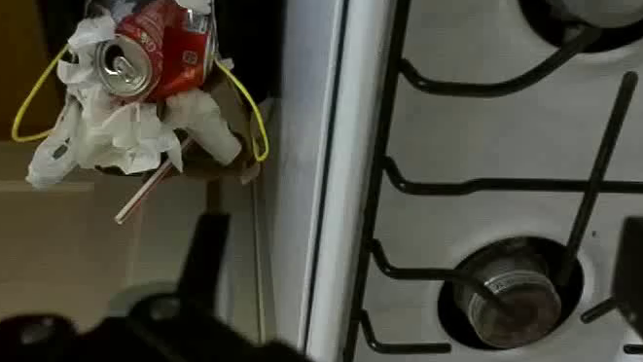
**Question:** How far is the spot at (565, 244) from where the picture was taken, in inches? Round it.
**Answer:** 19 inches.

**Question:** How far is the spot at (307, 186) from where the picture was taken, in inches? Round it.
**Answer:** 18 inches.

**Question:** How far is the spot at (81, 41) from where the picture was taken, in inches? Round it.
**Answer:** 22 inches.

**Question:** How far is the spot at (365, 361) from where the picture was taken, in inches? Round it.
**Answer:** 20 inches.

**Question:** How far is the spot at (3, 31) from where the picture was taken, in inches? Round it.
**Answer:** 49 inches.

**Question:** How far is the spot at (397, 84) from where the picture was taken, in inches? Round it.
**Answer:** 15 inches.

